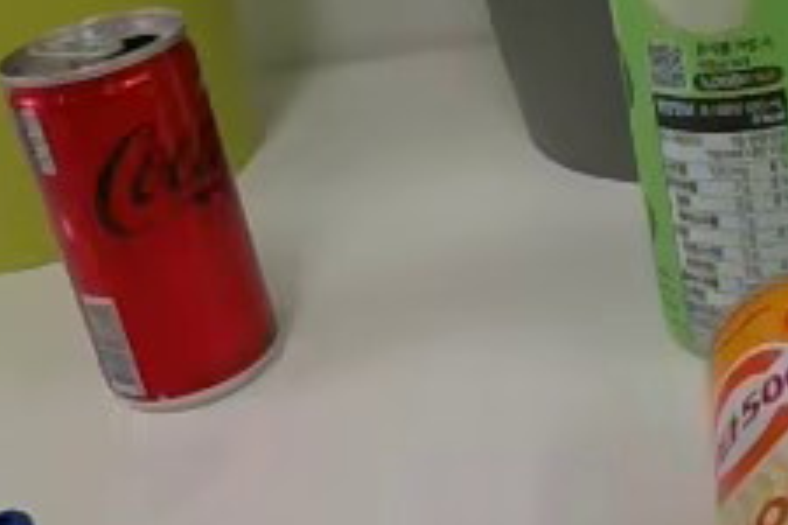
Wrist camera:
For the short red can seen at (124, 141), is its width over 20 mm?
Yes

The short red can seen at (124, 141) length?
Around 0.113 m

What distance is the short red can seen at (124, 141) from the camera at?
Around 0.360 m

